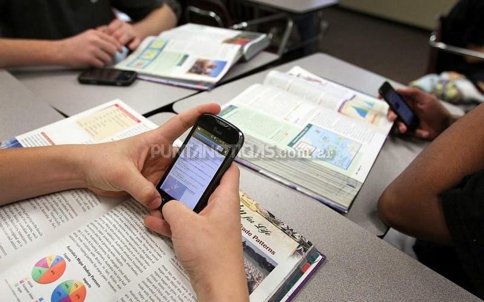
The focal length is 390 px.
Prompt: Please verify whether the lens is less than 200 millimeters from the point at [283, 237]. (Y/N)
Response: N.

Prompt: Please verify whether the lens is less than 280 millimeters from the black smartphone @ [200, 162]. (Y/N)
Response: N.

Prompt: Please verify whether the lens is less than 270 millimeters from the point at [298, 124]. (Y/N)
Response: N.

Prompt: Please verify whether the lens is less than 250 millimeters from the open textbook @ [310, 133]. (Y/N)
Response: N.

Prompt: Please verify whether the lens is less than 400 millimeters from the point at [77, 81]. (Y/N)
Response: N.

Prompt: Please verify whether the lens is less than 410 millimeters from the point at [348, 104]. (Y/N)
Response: N.

